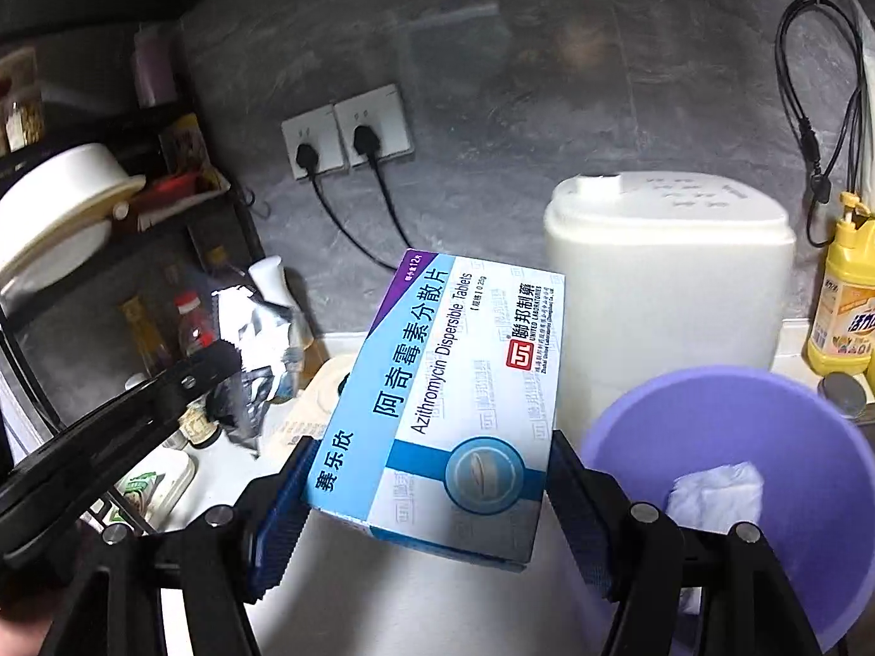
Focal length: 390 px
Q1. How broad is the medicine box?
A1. approximately 6 centimeters

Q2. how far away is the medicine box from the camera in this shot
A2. approximately 11 centimeters

